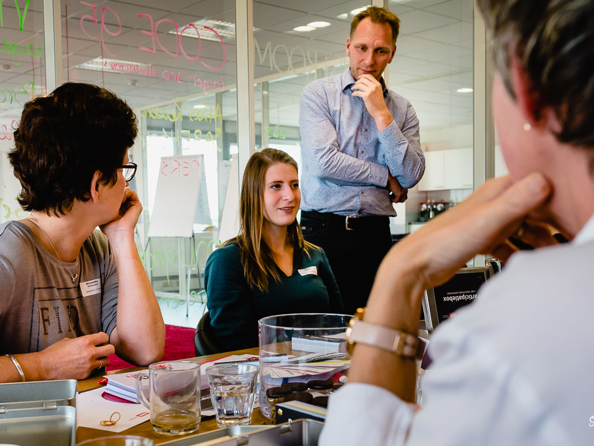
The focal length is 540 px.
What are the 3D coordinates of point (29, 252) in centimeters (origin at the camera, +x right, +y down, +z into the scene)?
(-74, 8, 150)

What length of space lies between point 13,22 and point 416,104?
10.7ft

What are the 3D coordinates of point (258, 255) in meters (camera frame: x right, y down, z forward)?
(-0.16, 0.13, 2.26)

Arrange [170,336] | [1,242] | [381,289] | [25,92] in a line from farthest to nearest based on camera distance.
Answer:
[170,336] → [25,92] → [1,242] → [381,289]

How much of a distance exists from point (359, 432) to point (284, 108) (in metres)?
3.63

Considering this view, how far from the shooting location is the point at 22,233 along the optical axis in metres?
1.52

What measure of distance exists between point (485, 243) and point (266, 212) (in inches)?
74.7

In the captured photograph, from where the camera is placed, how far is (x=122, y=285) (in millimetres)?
1742

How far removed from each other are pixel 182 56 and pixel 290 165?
1.58 metres

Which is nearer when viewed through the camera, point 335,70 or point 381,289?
point 381,289

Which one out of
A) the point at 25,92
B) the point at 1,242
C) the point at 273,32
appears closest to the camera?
the point at 1,242

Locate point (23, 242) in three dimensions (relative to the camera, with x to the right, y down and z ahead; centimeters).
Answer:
(-76, 5, 149)

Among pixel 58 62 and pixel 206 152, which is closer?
pixel 58 62

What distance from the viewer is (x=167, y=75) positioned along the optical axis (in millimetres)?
3694

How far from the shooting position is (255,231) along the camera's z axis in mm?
2399

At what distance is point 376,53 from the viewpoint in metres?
2.65

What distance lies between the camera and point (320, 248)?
2.55m

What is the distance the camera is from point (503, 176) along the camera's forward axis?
28.5 inches

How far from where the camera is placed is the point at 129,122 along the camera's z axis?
1.69 meters

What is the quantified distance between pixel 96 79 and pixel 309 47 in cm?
165

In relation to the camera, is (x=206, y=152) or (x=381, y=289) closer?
(x=381, y=289)

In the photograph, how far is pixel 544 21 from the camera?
19.9 inches

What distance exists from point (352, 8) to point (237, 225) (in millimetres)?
1942
